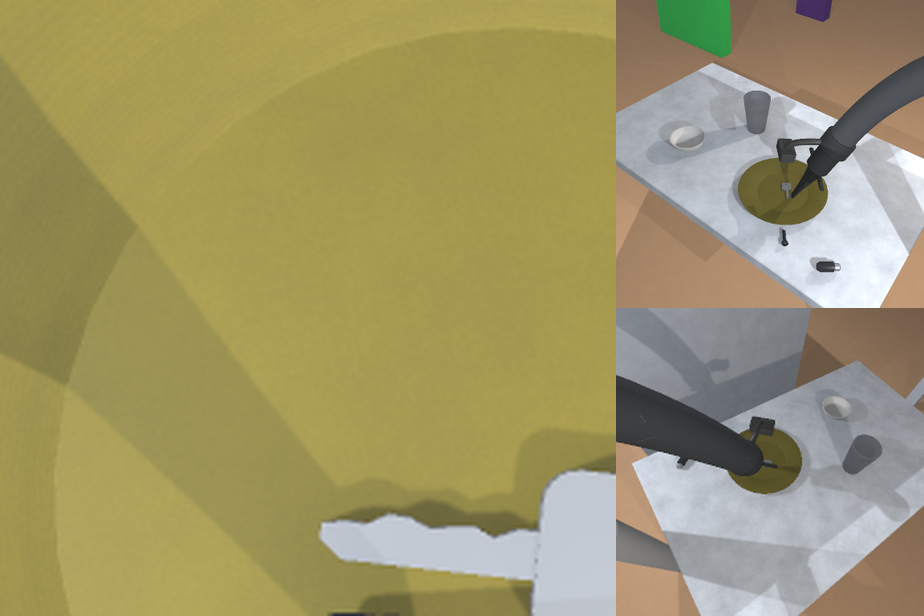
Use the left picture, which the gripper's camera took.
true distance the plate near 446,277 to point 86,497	57 millimetres
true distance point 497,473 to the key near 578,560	16 millimetres
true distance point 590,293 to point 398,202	29 millimetres
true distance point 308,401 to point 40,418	36 millimetres
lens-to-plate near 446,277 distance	131 millimetres
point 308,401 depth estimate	132 millimetres
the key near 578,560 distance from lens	121 millimetres
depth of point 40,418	136 millimetres
